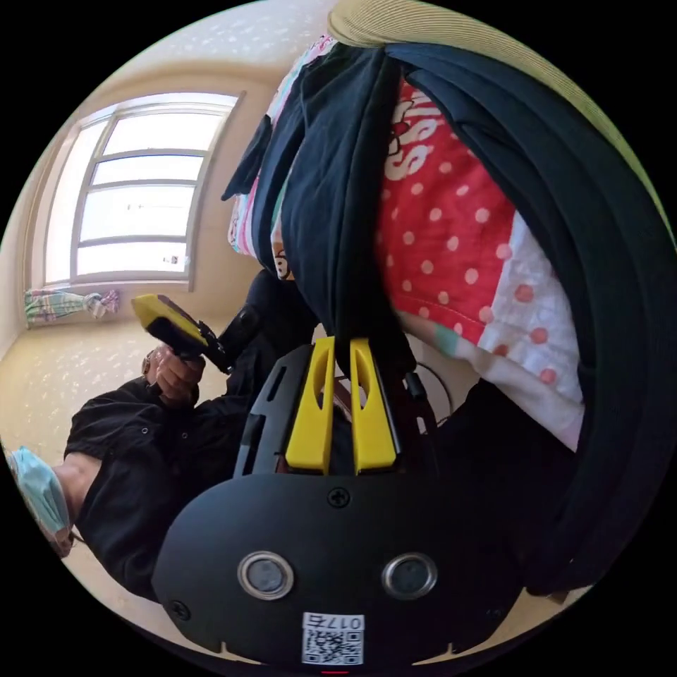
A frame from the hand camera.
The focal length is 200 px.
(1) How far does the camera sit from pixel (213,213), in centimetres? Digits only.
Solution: 115.0
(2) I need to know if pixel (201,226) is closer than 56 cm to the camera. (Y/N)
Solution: N
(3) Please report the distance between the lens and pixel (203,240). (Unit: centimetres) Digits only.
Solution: 122.7
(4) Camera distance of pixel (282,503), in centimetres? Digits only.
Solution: 4.2
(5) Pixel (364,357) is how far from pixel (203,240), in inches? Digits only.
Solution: 70.7
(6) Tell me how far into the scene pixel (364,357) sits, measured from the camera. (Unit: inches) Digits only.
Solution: 4.1
